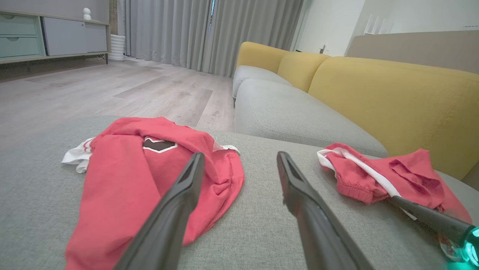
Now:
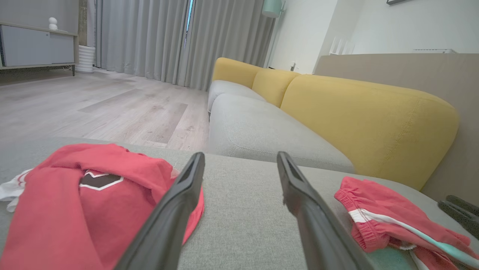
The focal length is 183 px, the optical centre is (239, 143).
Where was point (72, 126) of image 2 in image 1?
[109, 111]
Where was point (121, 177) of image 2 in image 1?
[175, 143]
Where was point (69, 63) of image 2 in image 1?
[102, 51]
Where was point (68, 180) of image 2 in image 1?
[131, 143]
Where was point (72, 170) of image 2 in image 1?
[133, 136]
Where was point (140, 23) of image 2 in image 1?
[166, 9]
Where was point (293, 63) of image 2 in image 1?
[323, 45]
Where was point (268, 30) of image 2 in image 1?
[295, 11]
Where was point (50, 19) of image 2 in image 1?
[84, 10]
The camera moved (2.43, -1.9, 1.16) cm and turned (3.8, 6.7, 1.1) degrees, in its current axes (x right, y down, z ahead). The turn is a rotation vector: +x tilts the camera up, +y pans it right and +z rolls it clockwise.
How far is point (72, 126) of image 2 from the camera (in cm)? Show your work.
Match in image 1: (109, 111)
Lens distortion: too large to triangulate
Depth by eye: about 108.4 cm
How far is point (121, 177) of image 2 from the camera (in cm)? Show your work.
Match in image 1: (175, 143)
Lens distortion: small
Without the rotation = (175, 143) rotated by (-3.8, -6.7, -1.1) degrees = (150, 157)
Shift in x = 150 - 121 = 29 px
Pixels from centre = 150 - 239 = -89 px
Depth = (focal length * move right - pixels from centre * move ahead) / shift = (183 * 2.43 - (-89) * 1.16) / 29 = (444.69 - (-103.24)) / 29 = 547.93 / 29 = 18.9 cm
